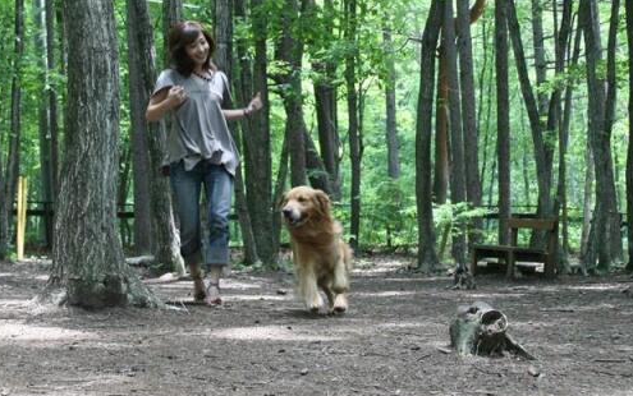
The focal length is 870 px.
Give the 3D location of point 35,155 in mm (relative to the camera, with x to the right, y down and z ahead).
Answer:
(-10017, -1526, 30906)

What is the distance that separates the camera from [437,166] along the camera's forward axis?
19928mm

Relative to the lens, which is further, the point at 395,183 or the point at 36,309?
the point at 395,183

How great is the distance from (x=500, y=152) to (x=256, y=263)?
4.18m

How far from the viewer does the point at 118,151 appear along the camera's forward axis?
590 cm

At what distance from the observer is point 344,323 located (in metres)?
6.21

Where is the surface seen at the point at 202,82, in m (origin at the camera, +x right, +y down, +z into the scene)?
(-0.84, -0.86, 6.44)

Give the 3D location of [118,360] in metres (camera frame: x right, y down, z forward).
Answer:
(-0.99, 0.81, 4.33)

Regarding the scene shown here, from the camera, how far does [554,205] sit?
17.1m

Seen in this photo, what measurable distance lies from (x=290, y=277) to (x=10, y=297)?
482 centimetres

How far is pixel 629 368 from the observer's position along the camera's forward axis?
4438mm

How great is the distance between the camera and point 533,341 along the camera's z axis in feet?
17.6

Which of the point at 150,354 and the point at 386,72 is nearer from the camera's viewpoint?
the point at 150,354

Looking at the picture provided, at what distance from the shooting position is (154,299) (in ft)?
19.9

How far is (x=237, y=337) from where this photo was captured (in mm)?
5176

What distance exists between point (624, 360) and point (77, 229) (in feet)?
11.2

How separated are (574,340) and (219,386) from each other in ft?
8.67

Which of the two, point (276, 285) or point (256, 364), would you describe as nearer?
point (256, 364)

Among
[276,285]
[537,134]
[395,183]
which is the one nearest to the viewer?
[276,285]

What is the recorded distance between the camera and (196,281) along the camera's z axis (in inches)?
265

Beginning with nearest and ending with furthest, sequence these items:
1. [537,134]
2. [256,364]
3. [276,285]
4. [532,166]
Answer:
[256,364], [276,285], [537,134], [532,166]

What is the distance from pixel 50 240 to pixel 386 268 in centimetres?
933

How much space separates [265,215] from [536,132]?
4.27m
